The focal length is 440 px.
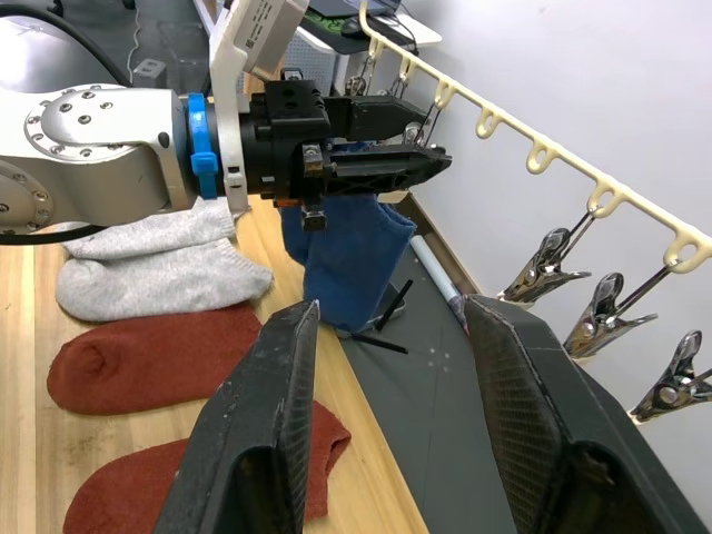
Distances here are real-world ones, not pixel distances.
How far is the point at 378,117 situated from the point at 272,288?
0.770ft

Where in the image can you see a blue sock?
(344, 261)

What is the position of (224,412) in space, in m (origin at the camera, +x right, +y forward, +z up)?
(-0.020, 0.064, -0.022)

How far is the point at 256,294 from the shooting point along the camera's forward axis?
425mm

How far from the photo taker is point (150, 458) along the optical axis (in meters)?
0.308

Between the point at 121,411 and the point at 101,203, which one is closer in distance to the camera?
the point at 101,203

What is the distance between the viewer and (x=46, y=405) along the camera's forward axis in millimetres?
322

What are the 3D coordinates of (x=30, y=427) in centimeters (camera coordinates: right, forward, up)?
(-23.7, 30.9, -11.8)

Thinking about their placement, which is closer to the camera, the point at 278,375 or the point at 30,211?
the point at 278,375

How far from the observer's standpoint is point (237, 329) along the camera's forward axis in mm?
401

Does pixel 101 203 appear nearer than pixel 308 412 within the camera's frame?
No

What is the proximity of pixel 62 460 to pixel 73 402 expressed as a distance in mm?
40

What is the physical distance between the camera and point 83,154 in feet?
0.604

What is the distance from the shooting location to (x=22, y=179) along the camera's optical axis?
0.185 m

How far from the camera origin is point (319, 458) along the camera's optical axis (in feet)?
1.095

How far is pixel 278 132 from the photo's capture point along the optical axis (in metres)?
0.215

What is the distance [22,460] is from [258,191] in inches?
10.04

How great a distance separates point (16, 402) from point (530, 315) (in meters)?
0.384
